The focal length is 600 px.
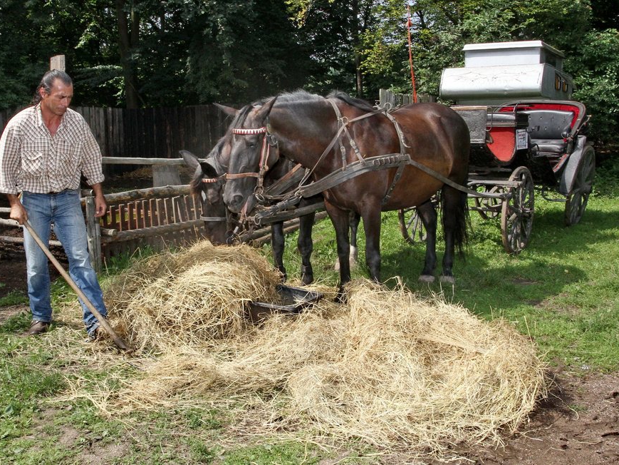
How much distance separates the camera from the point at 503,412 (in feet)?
11.8

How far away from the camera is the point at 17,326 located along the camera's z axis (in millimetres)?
5145

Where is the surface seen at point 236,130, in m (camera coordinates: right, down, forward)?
(-0.60, -0.83, 4.90)

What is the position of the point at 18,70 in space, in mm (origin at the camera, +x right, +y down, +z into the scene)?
(-6996, -3891, 14343)

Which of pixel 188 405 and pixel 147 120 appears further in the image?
pixel 147 120

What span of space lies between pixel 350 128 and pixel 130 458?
333 cm

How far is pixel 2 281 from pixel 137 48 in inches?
421

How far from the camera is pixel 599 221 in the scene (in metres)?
9.70

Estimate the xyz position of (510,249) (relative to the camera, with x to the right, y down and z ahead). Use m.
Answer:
(2.50, 0.21, 7.55)

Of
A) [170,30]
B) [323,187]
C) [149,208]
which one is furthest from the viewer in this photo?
[170,30]

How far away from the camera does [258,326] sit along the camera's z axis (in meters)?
4.75

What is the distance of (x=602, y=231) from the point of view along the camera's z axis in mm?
8888

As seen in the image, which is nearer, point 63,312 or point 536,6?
point 63,312

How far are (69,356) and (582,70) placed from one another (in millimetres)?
14024

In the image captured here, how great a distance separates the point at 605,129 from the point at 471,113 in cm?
915

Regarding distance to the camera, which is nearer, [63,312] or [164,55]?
[63,312]

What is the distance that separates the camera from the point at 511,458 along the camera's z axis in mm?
3256

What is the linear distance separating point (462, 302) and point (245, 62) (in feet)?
35.5

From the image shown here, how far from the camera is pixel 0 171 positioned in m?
4.53

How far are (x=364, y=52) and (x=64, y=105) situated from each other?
12.5 m

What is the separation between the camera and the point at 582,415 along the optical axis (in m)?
3.74

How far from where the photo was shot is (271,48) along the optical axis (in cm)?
1571

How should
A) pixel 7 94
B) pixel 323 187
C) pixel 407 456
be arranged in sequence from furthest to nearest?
1. pixel 7 94
2. pixel 323 187
3. pixel 407 456
